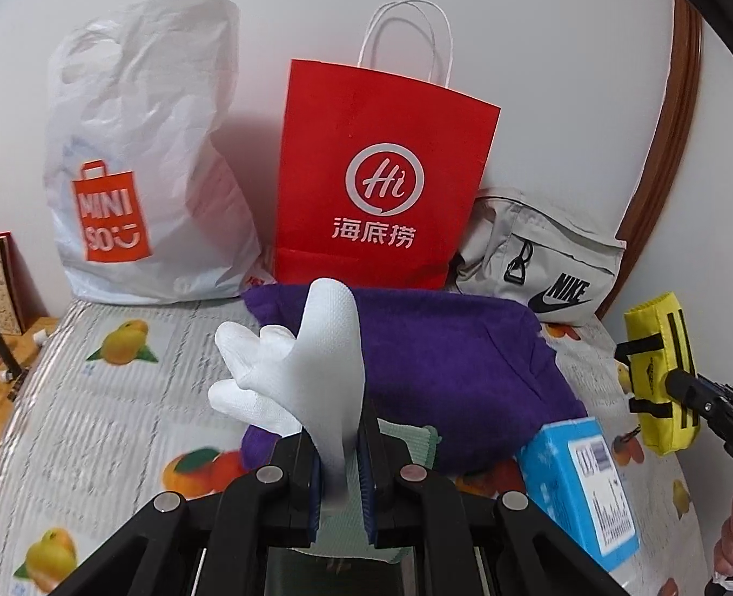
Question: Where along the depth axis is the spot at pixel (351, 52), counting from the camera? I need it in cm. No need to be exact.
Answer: The camera is 35 centimetres from the spot at pixel (351, 52).

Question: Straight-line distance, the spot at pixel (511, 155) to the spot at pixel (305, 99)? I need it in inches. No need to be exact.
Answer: They're about 14 inches apart.

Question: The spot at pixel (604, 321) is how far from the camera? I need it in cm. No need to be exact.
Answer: Roughly 68 centimetres from the viewpoint.

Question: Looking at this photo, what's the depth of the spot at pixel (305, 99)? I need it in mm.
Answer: Somewhere near 285 millimetres.

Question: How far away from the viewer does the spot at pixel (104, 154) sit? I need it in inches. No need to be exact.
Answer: Close to 8 inches.

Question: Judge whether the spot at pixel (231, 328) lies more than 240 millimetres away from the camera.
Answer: No.

